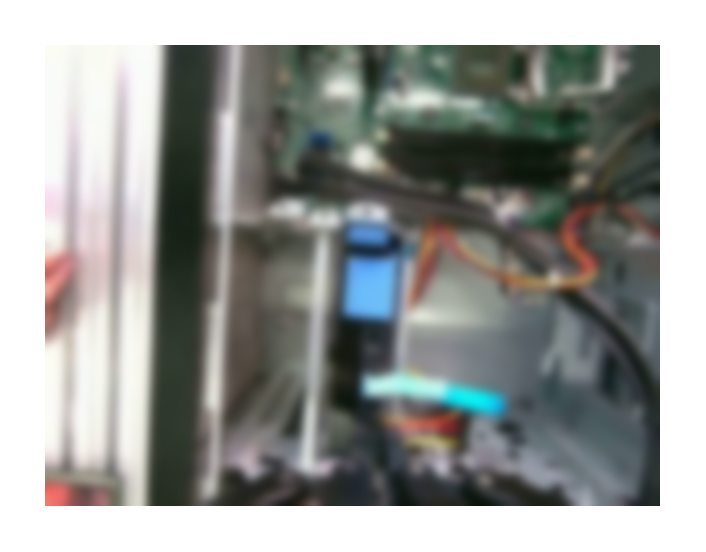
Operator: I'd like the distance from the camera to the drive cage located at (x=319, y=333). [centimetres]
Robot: 16.9 cm
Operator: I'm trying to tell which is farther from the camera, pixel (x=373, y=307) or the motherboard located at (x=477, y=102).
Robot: The motherboard located at (x=477, y=102)
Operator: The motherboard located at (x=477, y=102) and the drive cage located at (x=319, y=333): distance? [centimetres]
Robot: 23.3 cm
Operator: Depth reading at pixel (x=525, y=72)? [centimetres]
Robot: 29.1 cm
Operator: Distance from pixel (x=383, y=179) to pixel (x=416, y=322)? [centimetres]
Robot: 14.0 cm
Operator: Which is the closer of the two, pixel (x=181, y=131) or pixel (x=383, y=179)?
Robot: Pixel (x=181, y=131)
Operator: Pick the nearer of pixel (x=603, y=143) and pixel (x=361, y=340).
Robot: Pixel (x=361, y=340)
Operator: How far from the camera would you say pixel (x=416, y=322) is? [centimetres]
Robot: 32.5 cm
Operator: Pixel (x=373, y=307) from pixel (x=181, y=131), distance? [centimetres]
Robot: 10.3 cm
